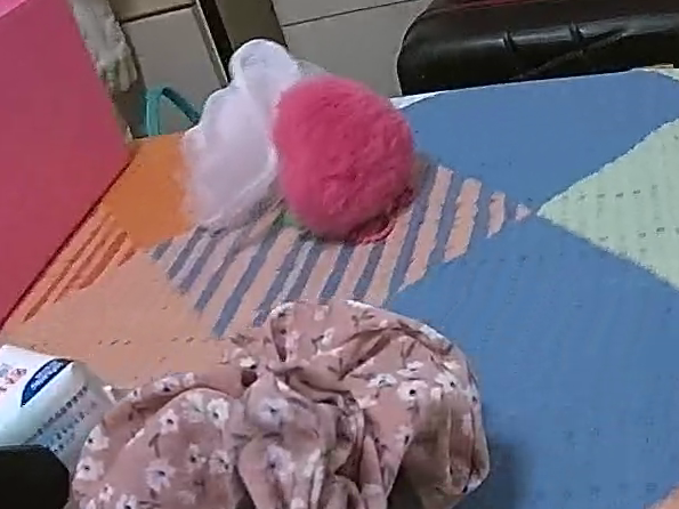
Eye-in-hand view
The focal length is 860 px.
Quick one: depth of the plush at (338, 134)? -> About 30.0 centimeters from the camera.
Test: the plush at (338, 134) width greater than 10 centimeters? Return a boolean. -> False
